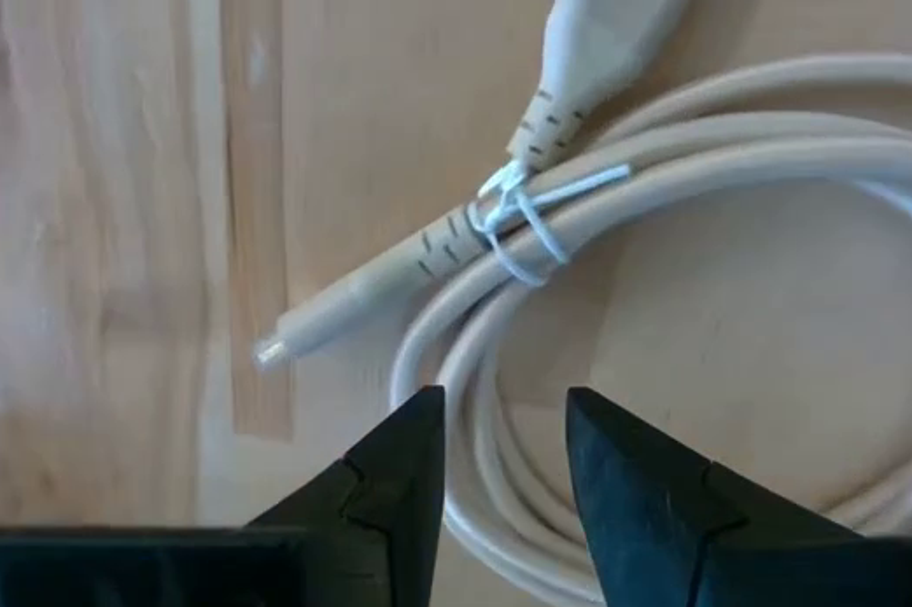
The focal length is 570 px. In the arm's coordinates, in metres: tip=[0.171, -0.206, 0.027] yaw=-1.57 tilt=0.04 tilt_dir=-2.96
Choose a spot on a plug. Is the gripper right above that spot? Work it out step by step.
Plug: at (604, 34)
Going straight down, the gripper lands at: (492, 356)
Offset right in the image ≈ 0.018 m
Offset up in the image ≈ 0.069 m
Image right, in the arm's axes = (cos(yaw), sin(yaw)) = (cos(-1.57), sin(-1.57)) = (0.001, -1.000)
Image up, in the arm's axes = (-sin(yaw), cos(yaw)) = (1.000, 0.001)
Move = offset right × image right + offset up × image up = 0.018 × (0.001, -1.000) + 0.069 × (1.000, 0.001) = (0.069, -0.018) m
New position = tip + move = (0.171, -0.206) + (0.069, -0.018) = (0.240, -0.224) m
Length of the move = √(0.069² + (-0.018)²) = 0.071 m
Lined up (within 0.02 m)? 0.071 ≥ 0.02, so no
